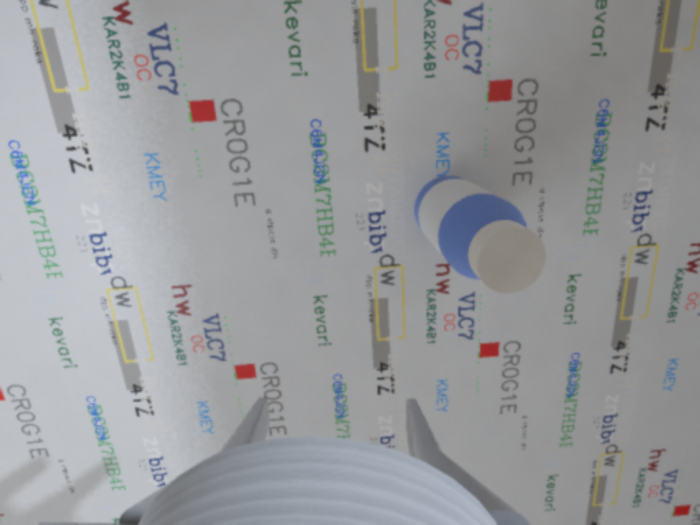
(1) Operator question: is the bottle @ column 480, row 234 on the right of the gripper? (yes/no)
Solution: Yes.
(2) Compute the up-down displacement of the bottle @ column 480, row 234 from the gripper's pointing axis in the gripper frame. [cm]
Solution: Looks like 4.4 centimetres up.
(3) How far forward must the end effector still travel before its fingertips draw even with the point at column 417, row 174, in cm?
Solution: 16.5 centimetres.
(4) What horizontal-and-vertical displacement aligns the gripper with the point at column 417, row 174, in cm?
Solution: 4.2 centimetres to the right and 5.6 centimetres up should do it.
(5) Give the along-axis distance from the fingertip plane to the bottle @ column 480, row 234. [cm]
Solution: The bottle @ column 480, row 234: 6.7 centimetres.
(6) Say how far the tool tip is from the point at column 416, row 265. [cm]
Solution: 17.1 centimetres.
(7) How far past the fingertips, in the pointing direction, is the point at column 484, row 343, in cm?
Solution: 16.9 centimetres along the approach axis.
